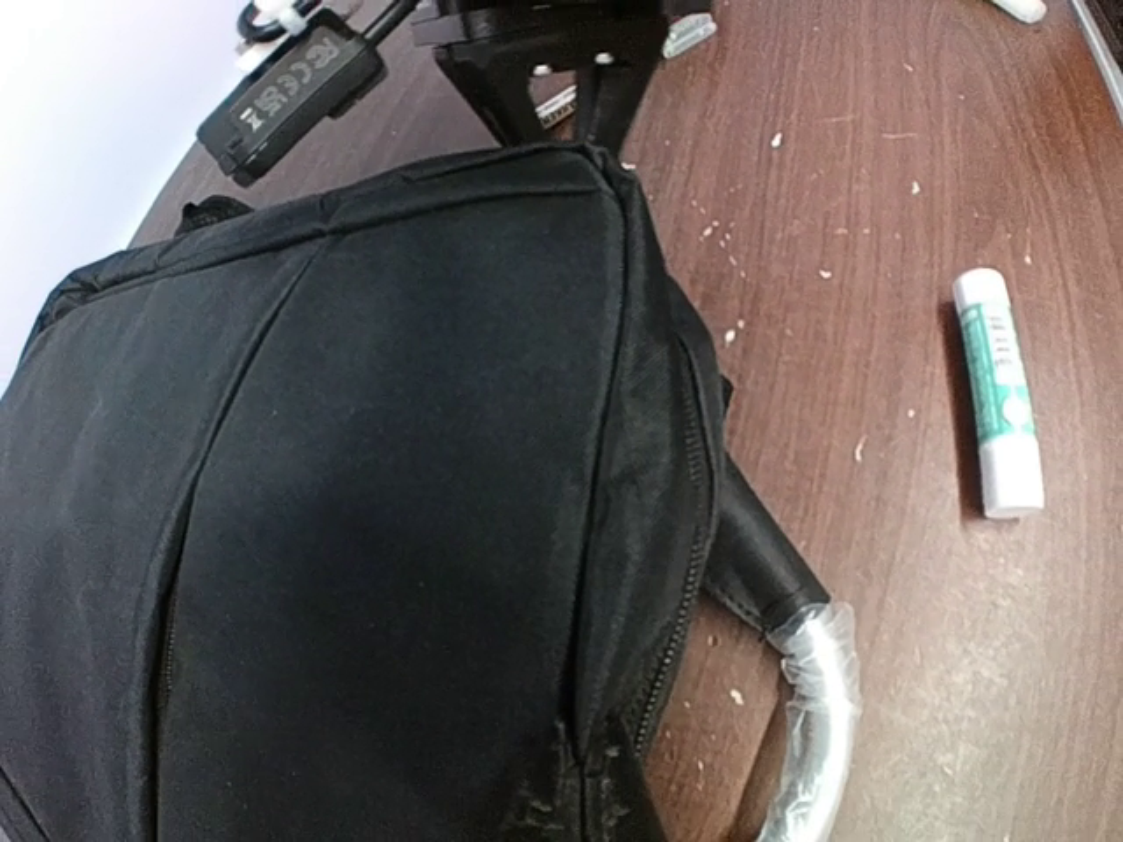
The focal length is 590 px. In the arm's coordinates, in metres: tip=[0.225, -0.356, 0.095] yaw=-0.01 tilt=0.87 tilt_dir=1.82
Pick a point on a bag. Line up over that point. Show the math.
Bag: pixel (372, 483)
Where the gripper would land: (661, 716)
Error right in the image ≈ -0.043 m
Error up in the image ≈ 0.050 m
Image right, in the arm's axes = (cos(yaw), sin(yaw)) = (cos(-0.01), sin(-0.01)) = (1.000, -0.010)
Image up, in the arm's axes = (-sin(yaw), cos(yaw)) = (0.010, 1.000)
Move = error right · image right + error up · image up = -0.043 · (1.000, -0.010) + 0.050 · (0.010, 1.000) = (-0.042, 0.050) m
Target = tip + move = (0.225, -0.356) + (-0.042, 0.050) = (0.183, -0.306) m
Distance to move = √((-0.042)² + 0.050²) = 0.065 m
Lined up to begin with (within 0.02 m)? 0.065 ≥ 0.02, so no
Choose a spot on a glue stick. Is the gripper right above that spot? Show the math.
Glue stick: pixel (1001, 390)
Where the gripper would land: (661, 716)
Error right in the image ≈ 0.115 m
Error up in the image ≈ 0.085 m
Image right, in the arm's axes = (cos(yaw), sin(yaw)) = (cos(-0.01), sin(-0.01)) = (1.000, -0.010)
Image up, in the arm's axes = (-sin(yaw), cos(yaw)) = (0.010, 1.000)
Move = error right · image right + error up · image up = 0.115 · (1.000, -0.010) + 0.085 · (0.010, 1.000) = (0.116, 0.084) m
Target = tip + move = (0.225, -0.356) + (0.116, 0.084) = (0.341, -0.272) m
Distance to move = √(0.116² + 0.084²) = 0.143 m
Lined up (within 0.02 m)? 0.143 ≥ 0.02, so no
